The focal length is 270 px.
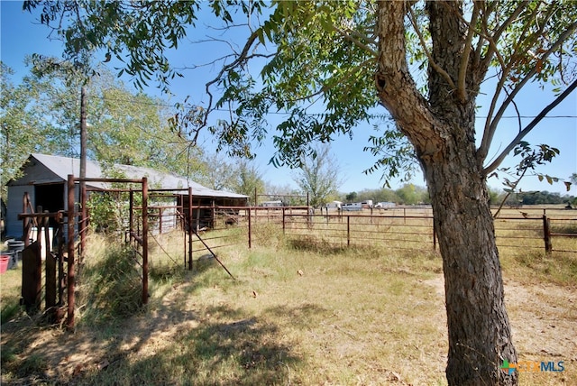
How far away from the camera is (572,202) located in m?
1.51

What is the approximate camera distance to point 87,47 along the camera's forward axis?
212cm

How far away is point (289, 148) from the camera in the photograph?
291 centimetres

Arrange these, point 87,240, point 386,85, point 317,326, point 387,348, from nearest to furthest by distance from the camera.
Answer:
point 386,85
point 387,348
point 317,326
point 87,240

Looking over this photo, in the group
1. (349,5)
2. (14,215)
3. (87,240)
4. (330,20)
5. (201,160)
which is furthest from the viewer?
(201,160)

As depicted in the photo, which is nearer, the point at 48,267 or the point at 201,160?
the point at 48,267

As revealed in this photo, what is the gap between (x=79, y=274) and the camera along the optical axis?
12.7 ft

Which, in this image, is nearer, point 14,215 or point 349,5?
point 349,5

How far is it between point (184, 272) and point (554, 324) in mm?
6321

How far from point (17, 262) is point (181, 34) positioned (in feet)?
27.7

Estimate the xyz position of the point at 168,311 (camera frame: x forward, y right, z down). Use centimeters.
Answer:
(430, -192, 189)

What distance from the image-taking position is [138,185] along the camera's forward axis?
11320mm

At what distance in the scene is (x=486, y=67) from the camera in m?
1.97

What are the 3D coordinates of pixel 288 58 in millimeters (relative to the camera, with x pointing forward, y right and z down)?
(2719, 5, -1359)

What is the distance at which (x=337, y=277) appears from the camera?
19.4 ft

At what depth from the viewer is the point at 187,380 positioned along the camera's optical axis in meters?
2.63

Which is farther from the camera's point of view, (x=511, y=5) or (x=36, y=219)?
(x=36, y=219)

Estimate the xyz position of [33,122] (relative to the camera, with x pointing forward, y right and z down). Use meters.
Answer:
(14.04, -13.26, -3.68)

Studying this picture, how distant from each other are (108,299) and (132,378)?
6.47 ft

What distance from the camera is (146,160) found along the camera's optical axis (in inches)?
634

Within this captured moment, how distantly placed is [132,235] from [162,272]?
1277 millimetres

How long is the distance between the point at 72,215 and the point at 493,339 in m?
4.57

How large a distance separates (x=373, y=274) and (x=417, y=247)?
8.51 ft
